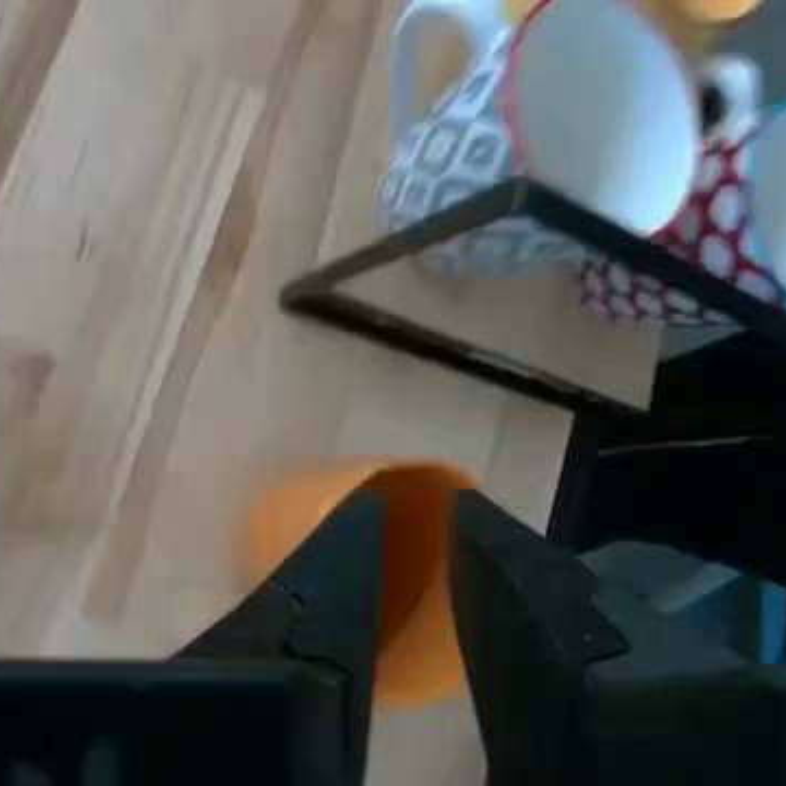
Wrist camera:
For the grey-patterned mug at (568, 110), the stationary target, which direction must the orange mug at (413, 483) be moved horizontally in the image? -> right
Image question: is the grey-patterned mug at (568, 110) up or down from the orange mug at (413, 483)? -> up
